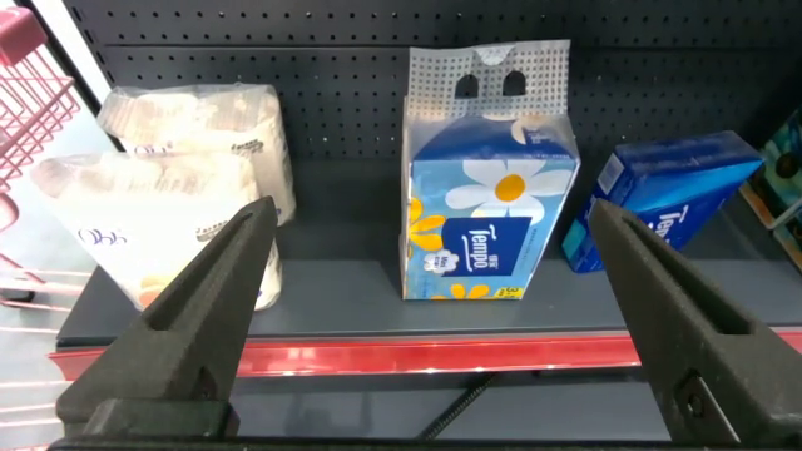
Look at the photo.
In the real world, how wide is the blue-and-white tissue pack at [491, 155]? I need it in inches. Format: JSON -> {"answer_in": 5.4}
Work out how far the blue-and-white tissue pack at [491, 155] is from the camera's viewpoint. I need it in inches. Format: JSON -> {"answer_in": 12.5}
